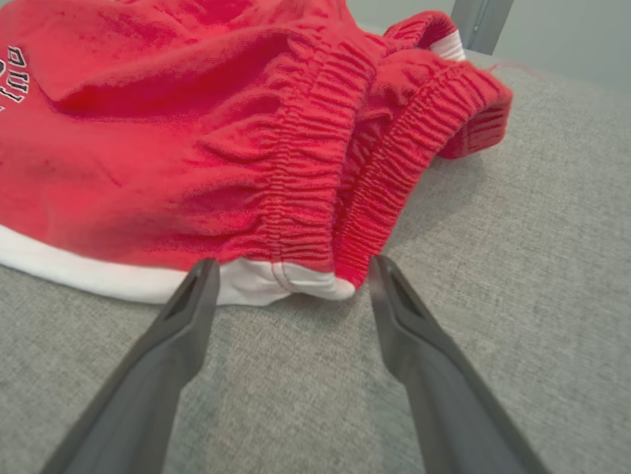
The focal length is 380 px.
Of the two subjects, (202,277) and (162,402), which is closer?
(162,402)

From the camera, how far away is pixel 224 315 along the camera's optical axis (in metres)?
0.123

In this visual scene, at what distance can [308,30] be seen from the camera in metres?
0.113

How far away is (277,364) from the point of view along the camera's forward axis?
11.4 centimetres

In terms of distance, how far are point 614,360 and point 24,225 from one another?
0.211m

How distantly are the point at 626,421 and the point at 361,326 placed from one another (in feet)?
0.258

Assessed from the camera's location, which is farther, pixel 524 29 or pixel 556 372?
pixel 524 29

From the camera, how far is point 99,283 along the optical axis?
0.123 metres

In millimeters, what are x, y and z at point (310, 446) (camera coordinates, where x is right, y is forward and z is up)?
(-1, 102, -57)

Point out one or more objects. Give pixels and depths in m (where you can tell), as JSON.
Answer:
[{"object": "shorts", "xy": [134, 155]}, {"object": "waistband", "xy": [309, 187], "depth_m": 0.103}, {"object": "worktop", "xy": [592, 270], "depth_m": 0.145}]

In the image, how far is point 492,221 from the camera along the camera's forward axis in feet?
0.515

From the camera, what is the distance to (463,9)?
0.544 m

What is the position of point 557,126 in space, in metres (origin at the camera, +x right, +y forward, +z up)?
(0.131, 0.213, 0.060)

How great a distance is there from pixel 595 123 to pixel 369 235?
0.179 metres

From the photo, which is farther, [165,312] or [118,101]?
[118,101]

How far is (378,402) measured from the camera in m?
0.110

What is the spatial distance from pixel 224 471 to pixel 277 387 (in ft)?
0.084

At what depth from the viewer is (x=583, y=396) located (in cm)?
11.5
